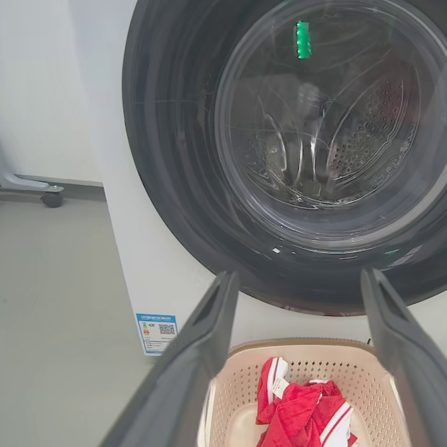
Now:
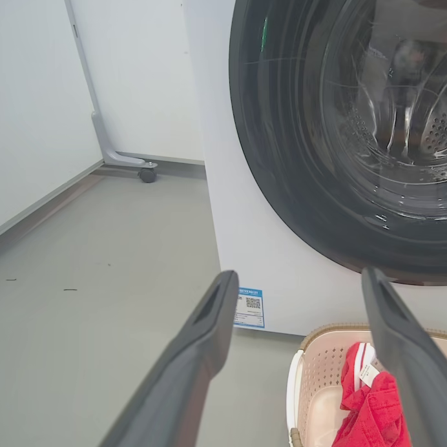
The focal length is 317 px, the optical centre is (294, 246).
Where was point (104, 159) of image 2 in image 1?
[1, 183]
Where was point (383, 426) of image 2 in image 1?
[292, 434]
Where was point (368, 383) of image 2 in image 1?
[279, 395]
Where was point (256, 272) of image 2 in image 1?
[166, 302]
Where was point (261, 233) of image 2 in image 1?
[169, 261]
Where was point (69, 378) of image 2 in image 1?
out of view
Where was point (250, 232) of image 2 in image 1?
[158, 260]
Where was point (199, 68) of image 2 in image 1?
[94, 106]
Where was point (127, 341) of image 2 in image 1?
[29, 383]
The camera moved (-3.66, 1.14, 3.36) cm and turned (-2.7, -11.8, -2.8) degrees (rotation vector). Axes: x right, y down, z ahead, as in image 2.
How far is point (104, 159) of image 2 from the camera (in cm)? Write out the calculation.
Match in image 1: (1, 183)
Lens distortion: too large to triangulate
Depth ≈ 101.6 cm
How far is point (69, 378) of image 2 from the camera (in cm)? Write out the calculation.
Match in image 1: out of view, so can't triangulate
Depth ≈ 51.5 cm
